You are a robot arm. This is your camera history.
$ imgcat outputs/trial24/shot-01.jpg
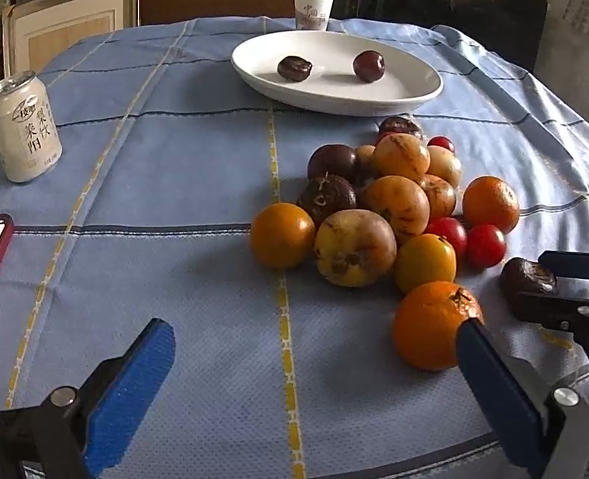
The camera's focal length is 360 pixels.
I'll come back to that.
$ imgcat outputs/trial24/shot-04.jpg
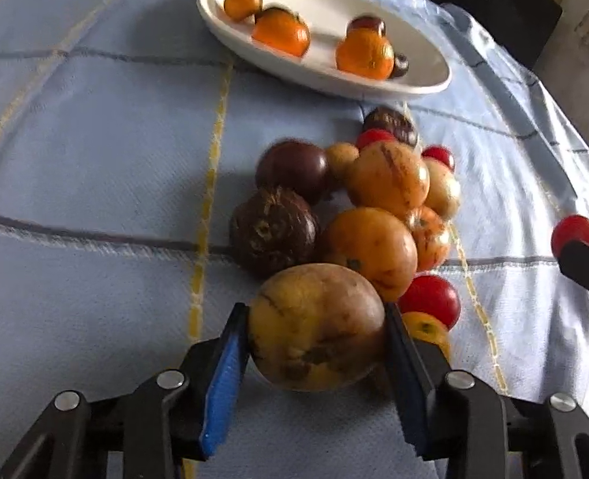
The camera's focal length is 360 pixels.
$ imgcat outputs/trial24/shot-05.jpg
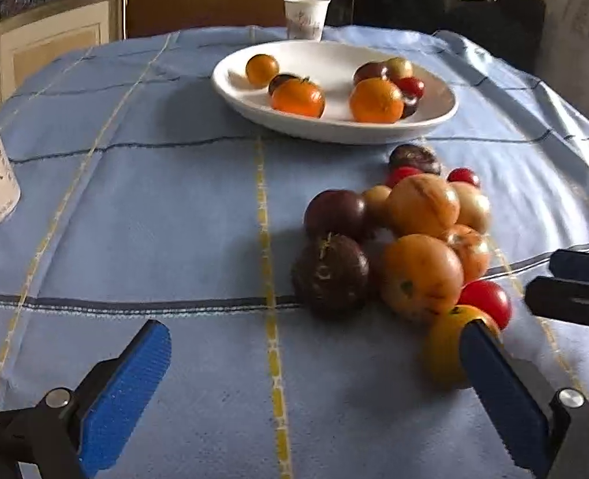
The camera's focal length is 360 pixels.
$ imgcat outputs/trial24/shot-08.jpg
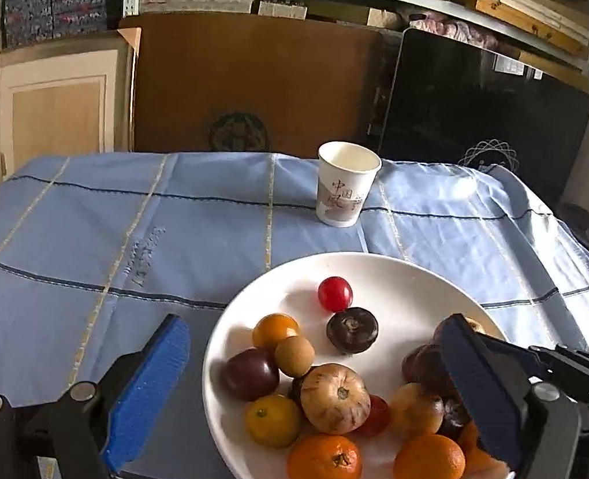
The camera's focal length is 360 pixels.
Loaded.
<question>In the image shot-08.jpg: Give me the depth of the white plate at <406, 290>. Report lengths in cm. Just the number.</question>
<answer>32.8</answer>
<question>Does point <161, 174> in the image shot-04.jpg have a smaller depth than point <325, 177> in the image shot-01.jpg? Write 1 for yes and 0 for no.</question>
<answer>1</answer>
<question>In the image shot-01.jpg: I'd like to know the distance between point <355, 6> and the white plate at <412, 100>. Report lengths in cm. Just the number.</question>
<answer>123.6</answer>
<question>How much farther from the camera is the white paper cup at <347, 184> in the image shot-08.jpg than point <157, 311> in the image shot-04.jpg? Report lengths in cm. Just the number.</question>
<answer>23.8</answer>
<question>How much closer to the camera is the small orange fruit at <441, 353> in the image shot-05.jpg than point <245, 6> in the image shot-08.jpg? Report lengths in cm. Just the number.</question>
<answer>85.0</answer>
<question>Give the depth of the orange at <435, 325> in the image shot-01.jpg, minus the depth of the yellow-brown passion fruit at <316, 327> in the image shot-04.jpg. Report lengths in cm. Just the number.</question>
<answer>4.0</answer>
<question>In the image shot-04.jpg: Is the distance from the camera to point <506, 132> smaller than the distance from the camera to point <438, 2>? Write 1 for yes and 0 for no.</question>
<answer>1</answer>
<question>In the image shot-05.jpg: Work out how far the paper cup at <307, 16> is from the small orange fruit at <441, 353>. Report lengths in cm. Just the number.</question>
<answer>51.4</answer>
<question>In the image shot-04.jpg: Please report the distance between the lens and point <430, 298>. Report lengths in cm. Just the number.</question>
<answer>15.5</answer>
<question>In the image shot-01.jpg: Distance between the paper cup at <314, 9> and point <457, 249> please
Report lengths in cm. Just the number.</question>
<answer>50.4</answer>
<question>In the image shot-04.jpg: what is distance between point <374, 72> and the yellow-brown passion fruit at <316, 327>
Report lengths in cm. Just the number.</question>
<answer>21.6</answer>
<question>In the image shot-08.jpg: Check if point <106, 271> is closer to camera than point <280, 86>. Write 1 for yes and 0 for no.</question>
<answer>1</answer>
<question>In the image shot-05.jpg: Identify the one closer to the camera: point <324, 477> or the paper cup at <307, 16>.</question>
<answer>point <324, 477></answer>
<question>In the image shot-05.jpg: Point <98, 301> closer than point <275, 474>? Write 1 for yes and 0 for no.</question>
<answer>0</answer>
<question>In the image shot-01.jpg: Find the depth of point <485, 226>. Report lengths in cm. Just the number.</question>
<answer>21.5</answer>
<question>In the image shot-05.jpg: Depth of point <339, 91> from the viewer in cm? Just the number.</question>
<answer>37.4</answer>
